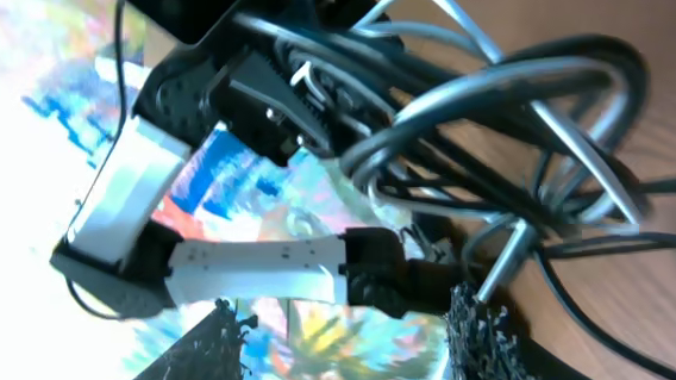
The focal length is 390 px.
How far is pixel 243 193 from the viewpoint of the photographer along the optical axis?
102.1 centimetres

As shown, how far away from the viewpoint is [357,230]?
463 mm

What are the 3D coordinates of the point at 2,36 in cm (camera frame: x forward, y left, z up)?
(82.7, 73.7, 33.8)

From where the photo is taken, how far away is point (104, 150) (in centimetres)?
93.5

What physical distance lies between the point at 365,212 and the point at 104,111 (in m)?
0.701

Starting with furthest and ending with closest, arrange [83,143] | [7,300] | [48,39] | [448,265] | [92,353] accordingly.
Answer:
[92,353], [7,300], [83,143], [48,39], [448,265]

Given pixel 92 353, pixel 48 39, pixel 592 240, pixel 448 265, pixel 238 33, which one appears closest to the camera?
pixel 238 33

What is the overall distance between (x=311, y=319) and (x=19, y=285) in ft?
2.636

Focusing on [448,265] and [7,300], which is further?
[7,300]

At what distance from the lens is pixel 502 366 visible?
6.4 cm

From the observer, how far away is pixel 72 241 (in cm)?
36.4

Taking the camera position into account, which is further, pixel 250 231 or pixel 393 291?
pixel 250 231

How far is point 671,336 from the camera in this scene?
0.252 metres

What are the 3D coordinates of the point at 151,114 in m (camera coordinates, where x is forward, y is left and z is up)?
(0.285, 0.139, 0.056)

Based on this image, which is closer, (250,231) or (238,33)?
(238,33)

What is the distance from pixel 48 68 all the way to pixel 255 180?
532mm

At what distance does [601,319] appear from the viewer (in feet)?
0.992

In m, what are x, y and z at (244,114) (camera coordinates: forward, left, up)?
(0.201, 0.049, 0.039)

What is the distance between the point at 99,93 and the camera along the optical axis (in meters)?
0.887

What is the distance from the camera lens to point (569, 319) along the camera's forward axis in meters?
0.330

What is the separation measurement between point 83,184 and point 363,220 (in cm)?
73.2

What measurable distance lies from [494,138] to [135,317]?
479 millimetres

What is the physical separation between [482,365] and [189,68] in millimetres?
254
